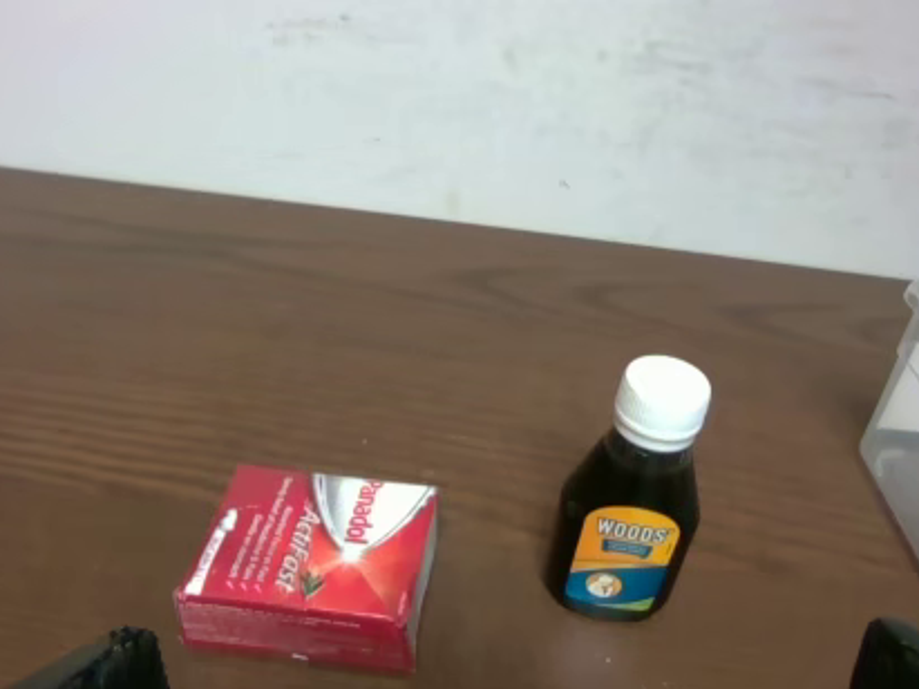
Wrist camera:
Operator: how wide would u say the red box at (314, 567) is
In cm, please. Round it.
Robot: 8
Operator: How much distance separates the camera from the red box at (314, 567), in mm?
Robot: 266
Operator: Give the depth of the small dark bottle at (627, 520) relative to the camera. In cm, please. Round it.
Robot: 26
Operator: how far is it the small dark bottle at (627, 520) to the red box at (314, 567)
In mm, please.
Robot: 116
